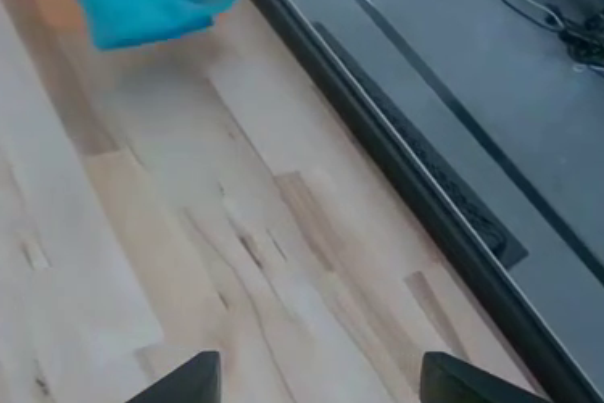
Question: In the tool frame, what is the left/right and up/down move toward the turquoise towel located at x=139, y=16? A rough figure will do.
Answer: 11 cm to the left; 10 cm up

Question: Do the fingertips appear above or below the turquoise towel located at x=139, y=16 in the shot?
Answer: below

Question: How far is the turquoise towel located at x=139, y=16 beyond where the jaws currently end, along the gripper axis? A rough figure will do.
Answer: 33 cm

